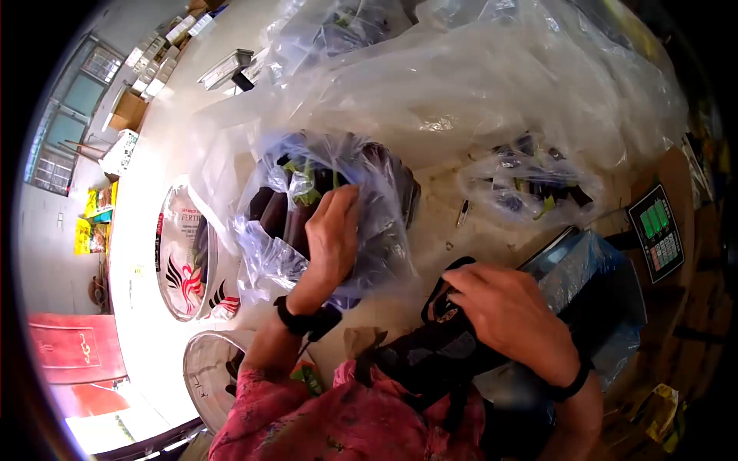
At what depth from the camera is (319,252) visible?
291mm

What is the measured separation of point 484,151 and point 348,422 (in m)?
0.78

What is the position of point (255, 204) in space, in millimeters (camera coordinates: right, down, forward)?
(-281, -75, 480)

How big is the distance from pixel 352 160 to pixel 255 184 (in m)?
0.27

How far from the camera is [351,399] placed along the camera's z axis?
0.29 meters

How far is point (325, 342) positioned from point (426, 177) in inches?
25.69

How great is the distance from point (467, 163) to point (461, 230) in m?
0.23

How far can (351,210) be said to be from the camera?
12.13 inches

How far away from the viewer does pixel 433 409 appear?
31.4 centimetres

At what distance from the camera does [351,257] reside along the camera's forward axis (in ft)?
1.03

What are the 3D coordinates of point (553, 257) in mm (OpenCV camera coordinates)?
(502, 56, 545)

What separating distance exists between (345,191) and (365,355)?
29.9 cm

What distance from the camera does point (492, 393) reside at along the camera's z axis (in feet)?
1.90

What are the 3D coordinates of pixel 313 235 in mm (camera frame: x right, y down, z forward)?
(-84, -4, 292)

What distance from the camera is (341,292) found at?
42.8 cm

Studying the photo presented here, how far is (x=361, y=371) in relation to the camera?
374mm

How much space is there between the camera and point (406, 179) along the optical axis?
51.8 cm
